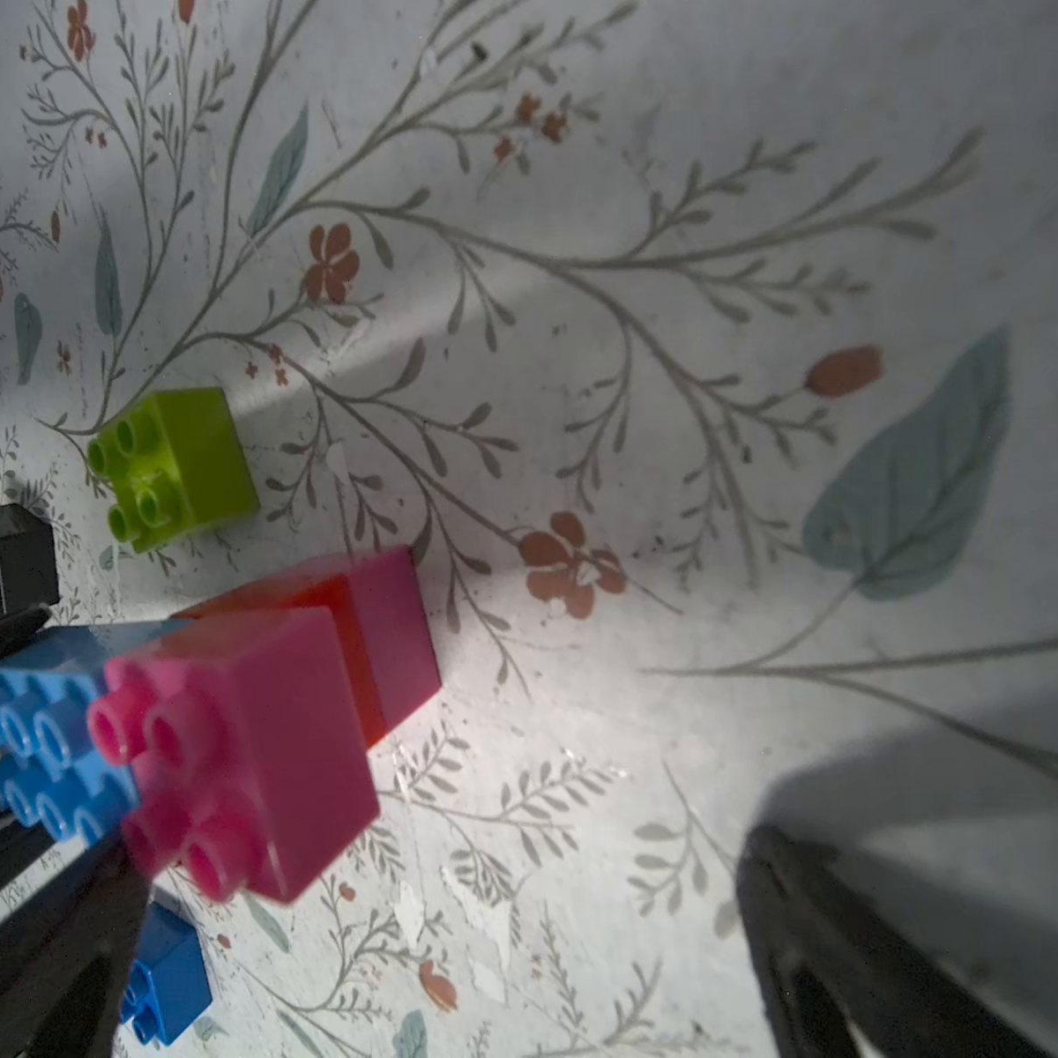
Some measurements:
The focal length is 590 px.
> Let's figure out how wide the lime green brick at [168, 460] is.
3.4 cm
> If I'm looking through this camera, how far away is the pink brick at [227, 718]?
7.6 cm
